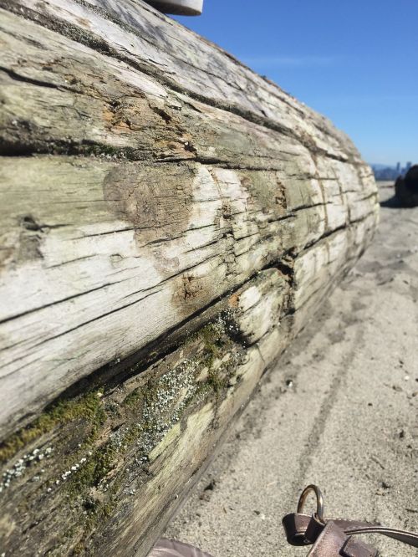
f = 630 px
**Question:** How much extra depth does the surface at x=228, y=253 have over the surface at x=73, y=232 in m? Number only.
**Answer:** 0.154

**Question:** What's the difference between how far the metal buckle seen at x=318, y=501 is and how far the surface at x=8, y=53 is from the camera in m? Number only.
**Answer:** 0.061

**Question:** Tell me the distance from the viewpoint to the surface at x=196, y=145. (in m) Number only.
**Answer:** 0.520

**Question:** Straight-line distance, the metal buckle seen at x=318, y=501 to the surface at x=196, y=145 in m? Number only.
**Answer:** 0.291

**Question:** What's the 3D distance the surface at x=73, y=232 to the surface at x=8, y=53 in m? Number only.
**Answer:** 0.116

